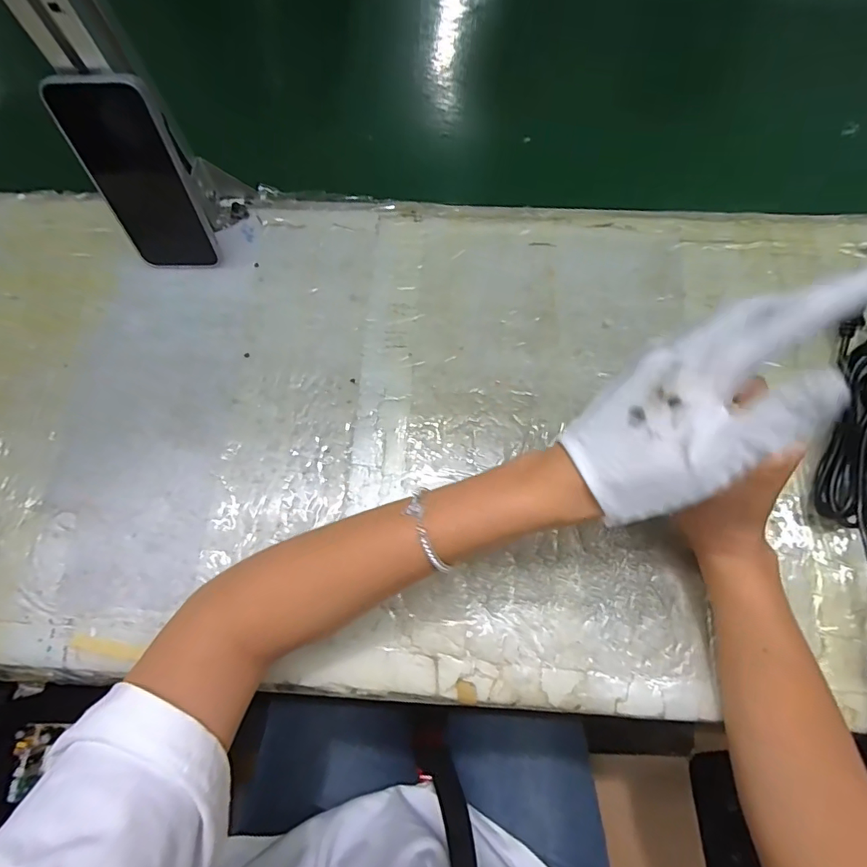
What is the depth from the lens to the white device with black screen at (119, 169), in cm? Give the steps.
Edge pixels: (82, 74), (197, 266)
Actual size across the view ≈ 17.9 cm
Size in the image = √((197 - 82)² + (266 - 74)²) = 224 px
Focal length ≈ 490 px
Distance from the camera = focal length · actual size / size in the image = 490 · 17.9 / 224 = 39.2 cm
